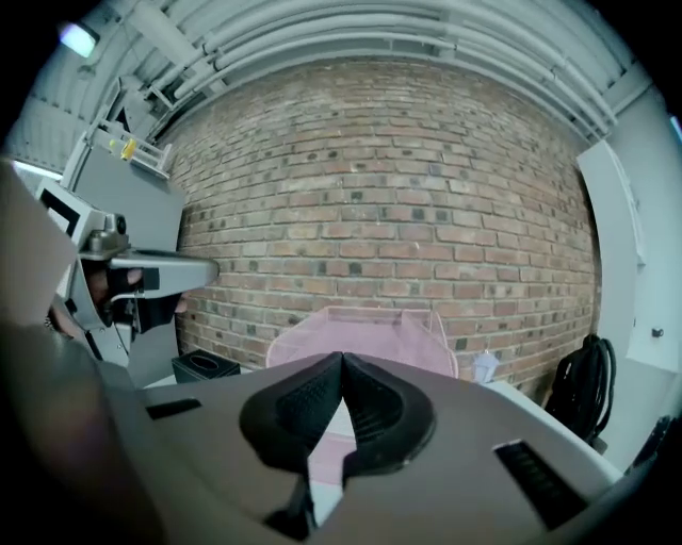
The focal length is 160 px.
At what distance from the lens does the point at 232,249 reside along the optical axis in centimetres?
55.3

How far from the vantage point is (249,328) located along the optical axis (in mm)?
530

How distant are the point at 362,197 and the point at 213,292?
690 millimetres

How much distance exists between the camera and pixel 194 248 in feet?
1.929

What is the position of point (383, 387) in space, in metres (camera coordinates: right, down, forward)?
(0.019, 0.054, 0.065)

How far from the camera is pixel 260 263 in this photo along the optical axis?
0.532 m

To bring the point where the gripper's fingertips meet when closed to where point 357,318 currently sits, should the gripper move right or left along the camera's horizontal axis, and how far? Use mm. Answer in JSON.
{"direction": "right", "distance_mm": 51}

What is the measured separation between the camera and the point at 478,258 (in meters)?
0.437

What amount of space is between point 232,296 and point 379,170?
70.8 centimetres

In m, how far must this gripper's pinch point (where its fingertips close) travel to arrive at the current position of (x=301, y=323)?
0.434

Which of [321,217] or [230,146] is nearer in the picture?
[321,217]

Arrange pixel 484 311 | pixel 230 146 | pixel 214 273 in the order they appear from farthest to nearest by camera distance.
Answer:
pixel 230 146 > pixel 484 311 > pixel 214 273

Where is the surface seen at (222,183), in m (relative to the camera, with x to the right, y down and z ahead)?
(-0.558, -0.412, 0.581)

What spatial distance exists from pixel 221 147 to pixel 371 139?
784 millimetres

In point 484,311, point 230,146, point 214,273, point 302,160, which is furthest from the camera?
point 230,146

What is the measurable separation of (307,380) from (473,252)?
23.31 inches

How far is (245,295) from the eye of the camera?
537 millimetres

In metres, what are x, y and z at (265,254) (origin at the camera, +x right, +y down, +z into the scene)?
(-0.272, -0.063, 0.531)

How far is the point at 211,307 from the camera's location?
1.838 ft

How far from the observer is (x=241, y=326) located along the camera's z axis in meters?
0.535

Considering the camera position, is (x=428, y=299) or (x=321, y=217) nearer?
(x=428, y=299)

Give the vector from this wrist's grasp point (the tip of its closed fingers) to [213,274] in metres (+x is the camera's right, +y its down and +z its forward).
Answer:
(-0.126, -0.052, 0.033)

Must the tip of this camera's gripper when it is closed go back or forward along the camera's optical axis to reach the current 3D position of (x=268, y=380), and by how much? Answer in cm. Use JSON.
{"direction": "back", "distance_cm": 4.3}

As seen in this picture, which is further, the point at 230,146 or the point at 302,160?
the point at 230,146

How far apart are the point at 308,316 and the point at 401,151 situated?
0.663m

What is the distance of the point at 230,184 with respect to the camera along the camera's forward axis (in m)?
0.572

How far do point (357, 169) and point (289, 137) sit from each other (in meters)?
0.353
